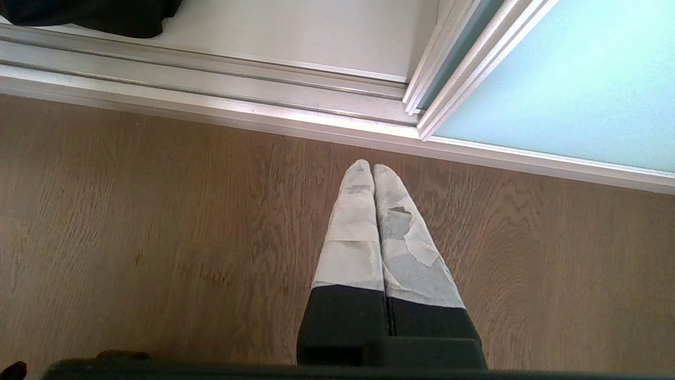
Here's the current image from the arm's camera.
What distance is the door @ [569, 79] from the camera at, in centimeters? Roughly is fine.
30 cm
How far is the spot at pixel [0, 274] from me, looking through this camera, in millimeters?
551 mm
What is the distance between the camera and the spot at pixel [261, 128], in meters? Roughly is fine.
0.57 m
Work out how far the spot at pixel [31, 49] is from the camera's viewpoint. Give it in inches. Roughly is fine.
21 in
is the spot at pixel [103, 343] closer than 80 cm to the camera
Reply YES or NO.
YES
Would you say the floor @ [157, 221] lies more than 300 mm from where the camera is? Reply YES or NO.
YES
